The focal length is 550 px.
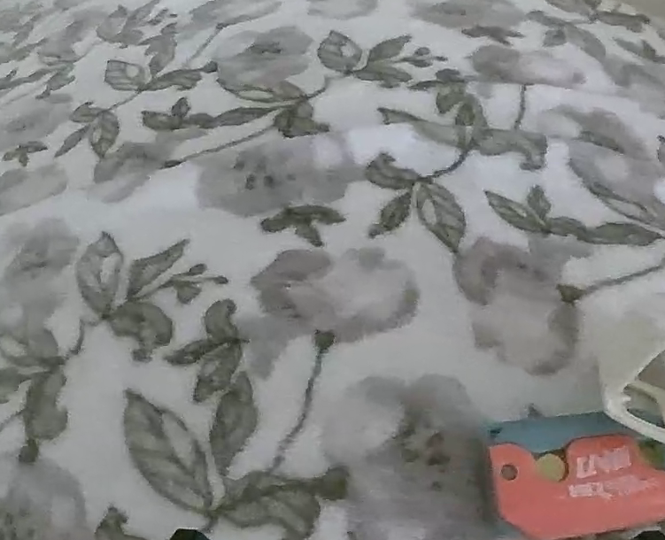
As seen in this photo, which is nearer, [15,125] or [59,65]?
[15,125]

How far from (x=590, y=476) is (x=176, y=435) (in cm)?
14.9

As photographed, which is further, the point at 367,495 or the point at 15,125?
the point at 15,125

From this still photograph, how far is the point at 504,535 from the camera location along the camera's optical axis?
0.160 meters

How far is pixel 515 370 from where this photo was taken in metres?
0.193

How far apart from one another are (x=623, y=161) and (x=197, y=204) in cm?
20.7

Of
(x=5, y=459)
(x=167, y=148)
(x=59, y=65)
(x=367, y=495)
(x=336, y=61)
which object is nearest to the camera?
(x=367, y=495)

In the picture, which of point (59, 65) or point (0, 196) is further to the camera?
point (59, 65)

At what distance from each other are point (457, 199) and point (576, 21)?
0.204 meters

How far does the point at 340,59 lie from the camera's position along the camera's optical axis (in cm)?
31.4

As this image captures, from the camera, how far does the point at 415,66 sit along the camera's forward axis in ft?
0.994

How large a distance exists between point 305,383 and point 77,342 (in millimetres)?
108

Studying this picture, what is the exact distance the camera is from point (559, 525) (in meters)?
0.141

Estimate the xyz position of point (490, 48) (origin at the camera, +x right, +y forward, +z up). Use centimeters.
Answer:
(9.1, 31.1, 14.3)

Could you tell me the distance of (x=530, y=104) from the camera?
276 mm

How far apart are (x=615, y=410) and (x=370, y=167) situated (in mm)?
158

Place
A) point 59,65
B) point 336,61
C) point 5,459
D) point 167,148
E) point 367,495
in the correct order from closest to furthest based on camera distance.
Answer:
1. point 367,495
2. point 5,459
3. point 167,148
4. point 336,61
5. point 59,65

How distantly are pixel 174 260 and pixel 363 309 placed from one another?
0.087 meters

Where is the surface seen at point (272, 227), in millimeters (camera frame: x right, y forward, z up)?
(-27, 243, 20)

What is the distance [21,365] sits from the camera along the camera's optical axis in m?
0.221

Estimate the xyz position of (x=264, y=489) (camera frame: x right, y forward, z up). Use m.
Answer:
(-0.025, 0.179, -0.075)

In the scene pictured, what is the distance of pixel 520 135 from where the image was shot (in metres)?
0.261

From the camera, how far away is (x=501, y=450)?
157 millimetres
